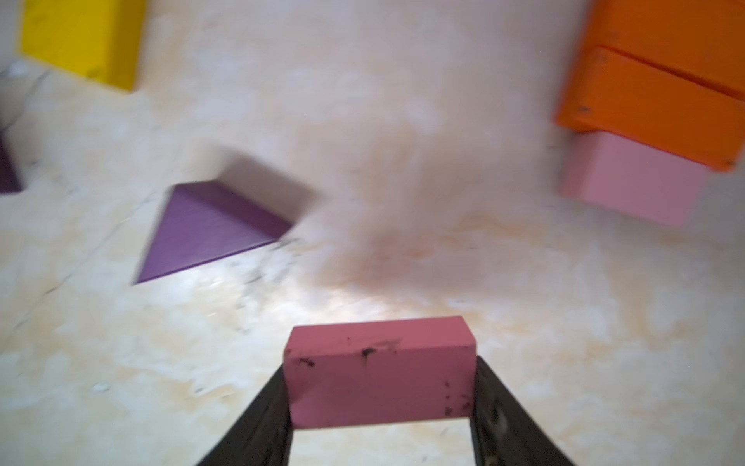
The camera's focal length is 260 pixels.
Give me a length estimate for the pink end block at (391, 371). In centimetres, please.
6.2 cm.

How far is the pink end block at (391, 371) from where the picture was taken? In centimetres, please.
8.5 cm.

